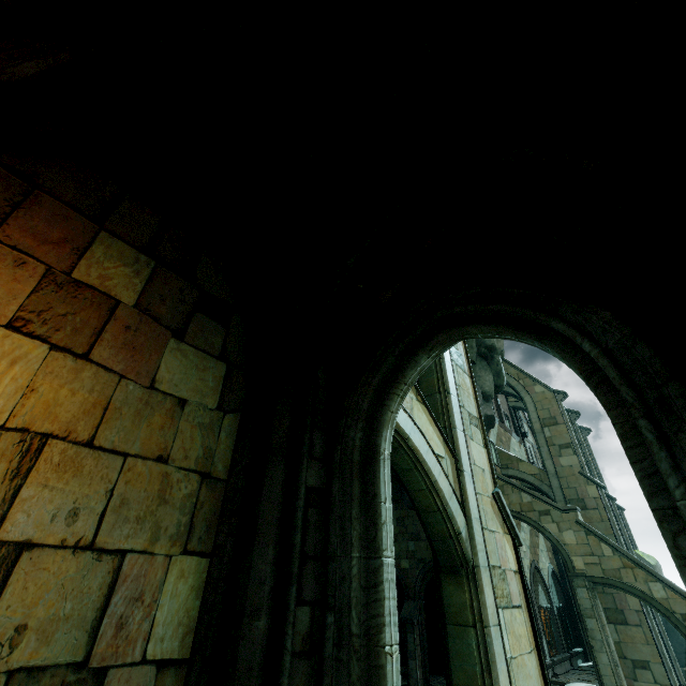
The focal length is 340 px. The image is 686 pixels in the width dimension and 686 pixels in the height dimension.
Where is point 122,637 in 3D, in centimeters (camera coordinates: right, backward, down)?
(-176, -274, 235)

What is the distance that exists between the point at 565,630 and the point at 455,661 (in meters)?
26.2

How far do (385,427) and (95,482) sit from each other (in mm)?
3079

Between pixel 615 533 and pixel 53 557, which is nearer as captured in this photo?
pixel 53 557

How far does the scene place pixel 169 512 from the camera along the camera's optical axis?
3.32m

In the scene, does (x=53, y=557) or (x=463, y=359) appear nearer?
(x=53, y=557)

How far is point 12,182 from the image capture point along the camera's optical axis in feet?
10.8

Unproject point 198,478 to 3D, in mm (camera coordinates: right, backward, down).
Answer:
(-1537, -3656, 1445)

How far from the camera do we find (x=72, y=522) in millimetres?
2754

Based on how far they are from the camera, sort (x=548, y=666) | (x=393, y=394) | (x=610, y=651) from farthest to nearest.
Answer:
(x=548, y=666) > (x=610, y=651) > (x=393, y=394)

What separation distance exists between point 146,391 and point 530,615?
8694 mm

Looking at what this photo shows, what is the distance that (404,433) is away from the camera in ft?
19.6

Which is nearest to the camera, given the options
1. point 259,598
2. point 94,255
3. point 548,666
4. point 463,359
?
point 259,598

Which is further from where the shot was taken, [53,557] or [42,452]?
[42,452]

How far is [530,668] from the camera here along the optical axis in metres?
6.39

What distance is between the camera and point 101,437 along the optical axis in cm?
311

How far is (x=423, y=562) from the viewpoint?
17547 millimetres

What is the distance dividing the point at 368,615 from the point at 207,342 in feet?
11.5

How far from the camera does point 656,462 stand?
2447mm

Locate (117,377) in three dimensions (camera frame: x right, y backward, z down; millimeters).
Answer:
(-2232, -3393, 345)

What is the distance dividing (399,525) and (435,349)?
59.0 feet

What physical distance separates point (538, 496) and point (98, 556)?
848 inches

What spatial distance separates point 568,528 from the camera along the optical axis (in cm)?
1753
